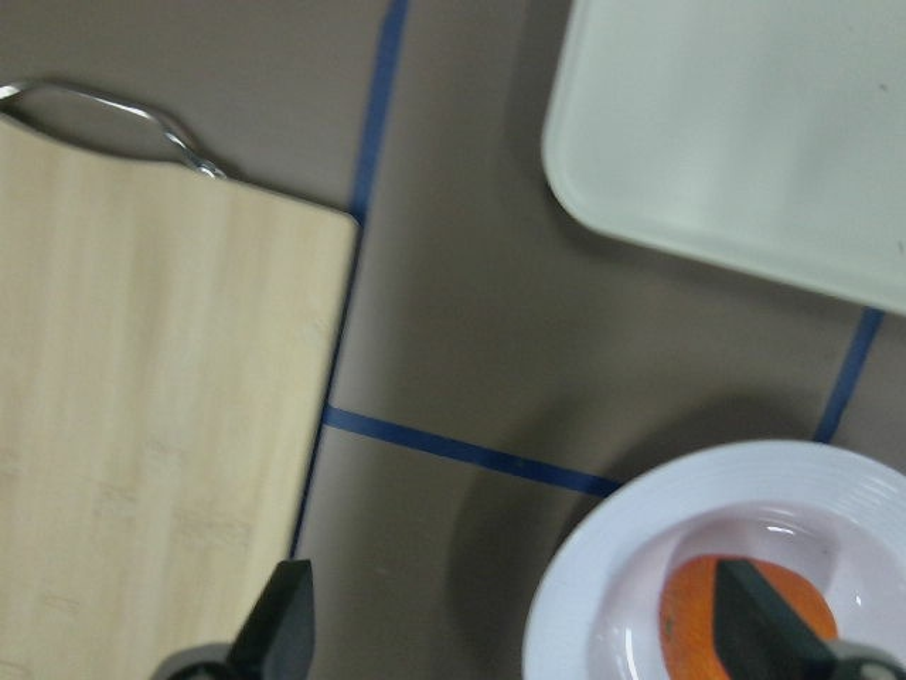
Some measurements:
1. I'm the arm. In my wrist camera, how far is the orange at (687, 595) above or below where I'm pointing? Give it in centimeters. Number only. Use signs: + is down.
8.6
2. How far to the left or right of where the gripper is pointing is the bamboo cutting board at (171, 296)? Give it in centimeters. Number only. Count right as positive.
-16.1
3. Forward distance along the gripper's axis, fingertips to the bamboo cutting board at (171, 296)? Give it in centimeters. Number only.
18.5
4. Estimate the camera's range to the orange at (687, 595). Give it in centimeters. Number only.
32.6
5. Quick check: fingertips to the round white plate at (813, 509), along the approach axis, how far? Give it in centimeters. Number only.
16.7
6. Side of the round white plate at (813, 509) with respect to the end effector: left or right?
right
7. How should I move, left or right, to get my gripper in line with the orange at (687, 595)?
right
